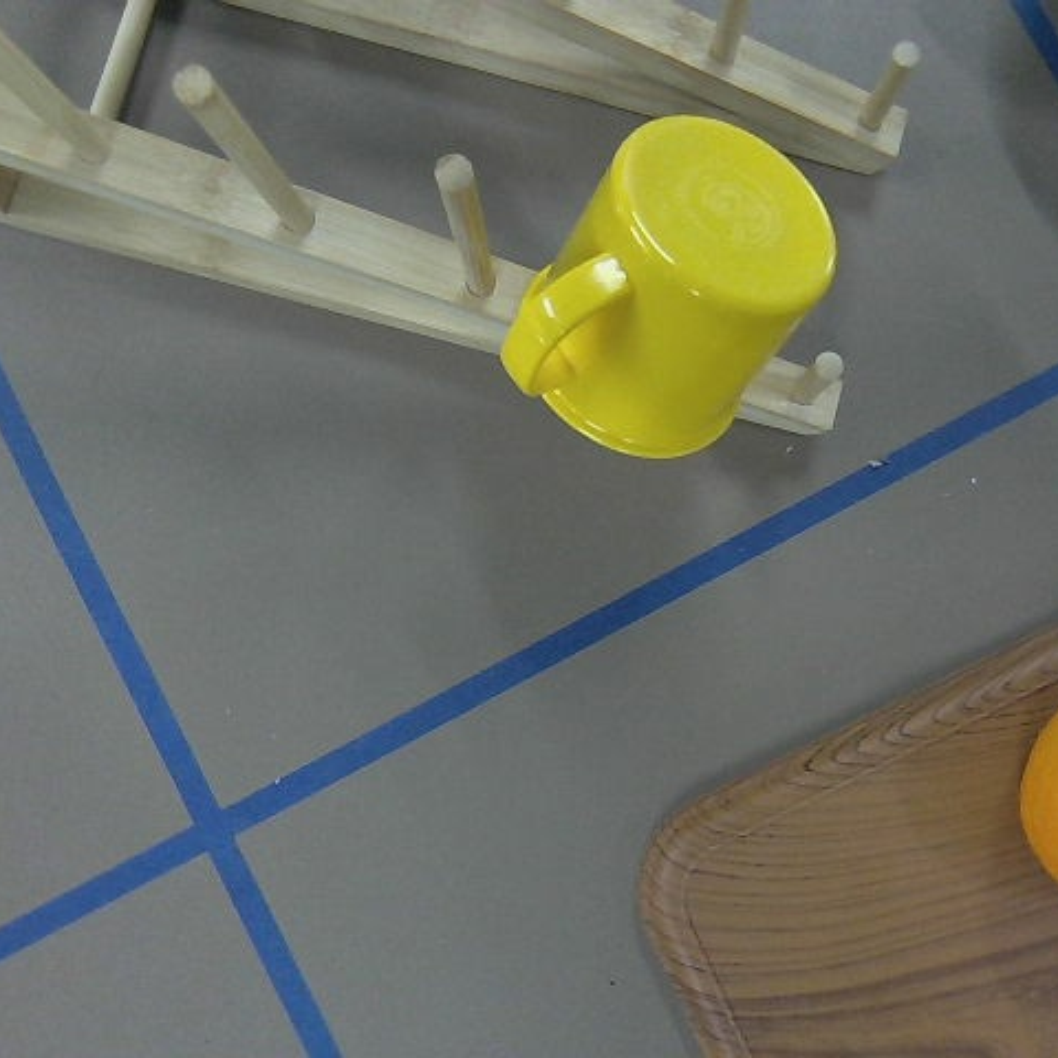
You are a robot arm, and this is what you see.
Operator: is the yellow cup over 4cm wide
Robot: Yes.
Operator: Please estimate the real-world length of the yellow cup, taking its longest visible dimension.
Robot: Roughly 9.3cm at its longest.
